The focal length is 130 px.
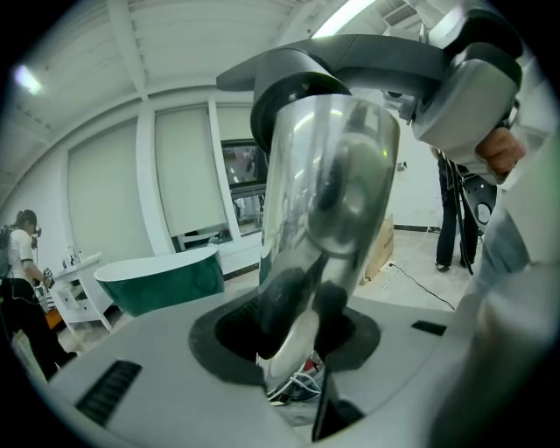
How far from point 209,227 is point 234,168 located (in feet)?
2.937

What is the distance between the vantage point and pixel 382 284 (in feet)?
2.940

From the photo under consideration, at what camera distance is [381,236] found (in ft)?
3.422

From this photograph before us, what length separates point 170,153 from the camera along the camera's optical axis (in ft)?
4.277

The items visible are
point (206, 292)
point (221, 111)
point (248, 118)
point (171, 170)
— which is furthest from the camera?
point (248, 118)

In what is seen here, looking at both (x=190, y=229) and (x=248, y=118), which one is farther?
(x=248, y=118)

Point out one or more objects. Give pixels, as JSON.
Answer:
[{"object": "grey plastic elbow", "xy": [292, 75]}, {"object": "shiny chrome vacuum wand tube", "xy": [325, 197]}]

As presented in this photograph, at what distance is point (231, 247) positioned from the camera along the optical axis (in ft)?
5.166

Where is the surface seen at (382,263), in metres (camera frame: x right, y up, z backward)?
(0.999, -0.422, -1.093)

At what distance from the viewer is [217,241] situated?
1747 millimetres

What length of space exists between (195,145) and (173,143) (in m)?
0.308

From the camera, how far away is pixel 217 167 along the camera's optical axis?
58.86 inches

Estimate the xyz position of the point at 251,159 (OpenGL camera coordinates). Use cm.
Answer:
(-46.3, 94.4, -189.0)

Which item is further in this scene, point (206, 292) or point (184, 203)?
point (184, 203)

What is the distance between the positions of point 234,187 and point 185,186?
0.643 m

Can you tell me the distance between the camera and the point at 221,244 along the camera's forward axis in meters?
1.624

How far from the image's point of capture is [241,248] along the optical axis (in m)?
1.624

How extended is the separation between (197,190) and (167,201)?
411 millimetres
